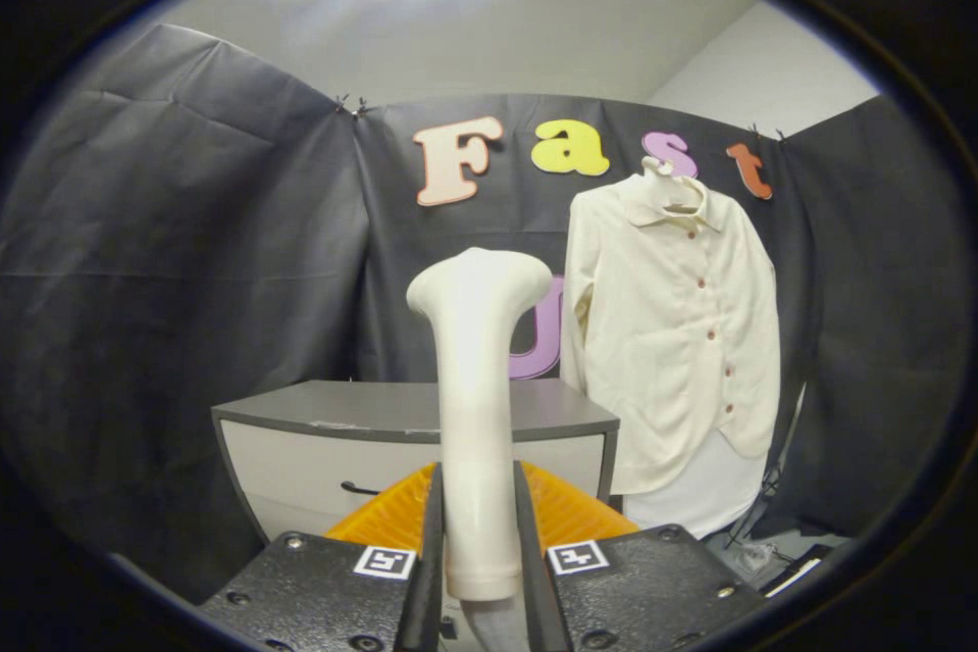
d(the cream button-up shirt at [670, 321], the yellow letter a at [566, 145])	0.716 meters.
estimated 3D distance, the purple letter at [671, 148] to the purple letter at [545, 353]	0.905 meters.
